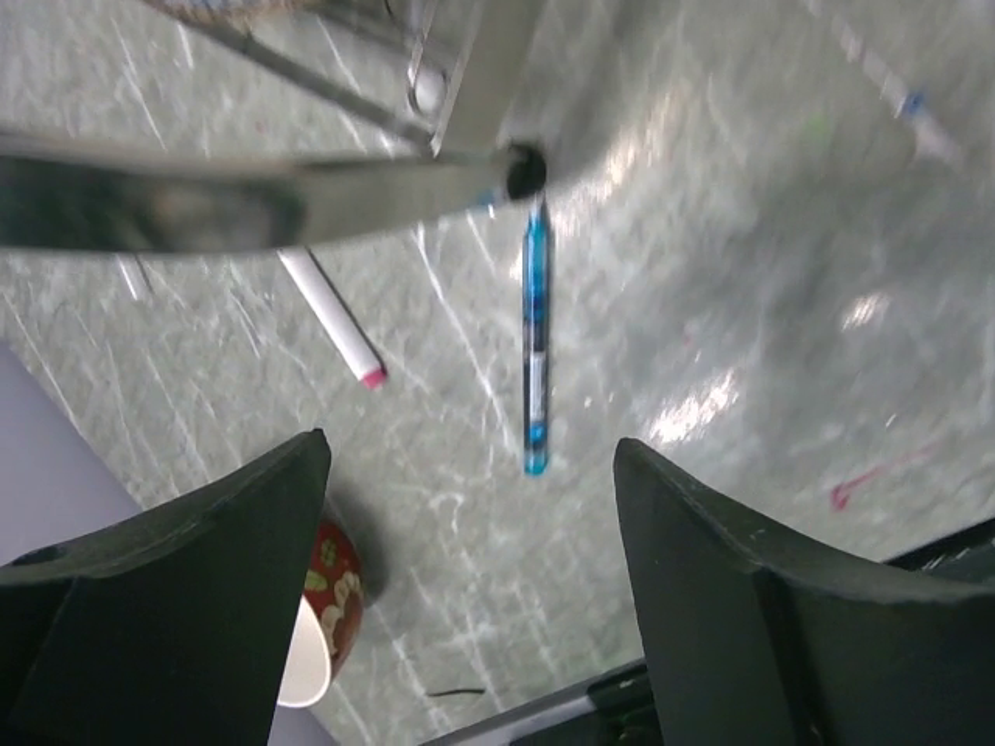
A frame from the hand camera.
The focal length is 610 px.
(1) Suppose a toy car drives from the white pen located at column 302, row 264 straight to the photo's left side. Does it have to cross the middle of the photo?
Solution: no
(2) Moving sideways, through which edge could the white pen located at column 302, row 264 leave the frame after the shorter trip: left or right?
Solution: left
